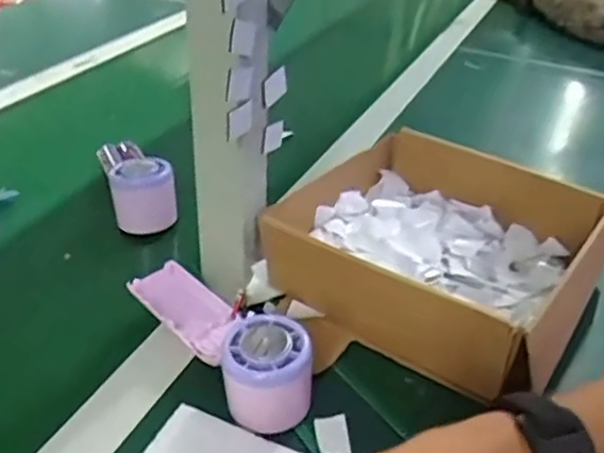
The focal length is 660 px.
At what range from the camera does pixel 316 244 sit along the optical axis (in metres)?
0.465

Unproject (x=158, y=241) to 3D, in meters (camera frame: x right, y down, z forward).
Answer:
(-0.133, 0.014, 0.607)

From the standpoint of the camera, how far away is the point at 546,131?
1102 millimetres

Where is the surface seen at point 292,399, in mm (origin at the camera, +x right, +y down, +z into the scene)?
(-6, 110, 418)

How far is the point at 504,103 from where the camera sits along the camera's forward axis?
108.2 centimetres

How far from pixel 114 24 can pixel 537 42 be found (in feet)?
2.749

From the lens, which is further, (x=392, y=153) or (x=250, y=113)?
(x=392, y=153)

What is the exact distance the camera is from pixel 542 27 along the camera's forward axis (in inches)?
47.72

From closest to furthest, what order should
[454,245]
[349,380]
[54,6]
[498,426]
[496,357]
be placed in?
[498,426], [496,357], [349,380], [454,245], [54,6]

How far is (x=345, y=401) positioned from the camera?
445mm

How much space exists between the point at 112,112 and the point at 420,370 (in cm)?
54.3

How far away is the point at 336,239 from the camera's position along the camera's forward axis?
21.14 inches

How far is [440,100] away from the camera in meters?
1.099

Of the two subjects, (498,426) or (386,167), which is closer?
(498,426)

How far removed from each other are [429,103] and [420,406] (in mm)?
755

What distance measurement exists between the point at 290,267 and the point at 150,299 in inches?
4.17

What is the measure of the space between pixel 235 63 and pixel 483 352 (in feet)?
0.793

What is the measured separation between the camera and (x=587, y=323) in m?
0.526

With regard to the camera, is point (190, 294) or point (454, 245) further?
point (454, 245)

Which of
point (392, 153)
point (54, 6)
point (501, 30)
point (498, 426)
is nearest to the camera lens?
point (498, 426)

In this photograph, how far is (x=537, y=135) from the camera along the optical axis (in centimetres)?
111.6

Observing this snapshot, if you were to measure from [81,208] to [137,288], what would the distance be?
0.472ft

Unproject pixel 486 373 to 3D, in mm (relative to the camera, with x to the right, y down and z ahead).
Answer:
(120, 96, 428)
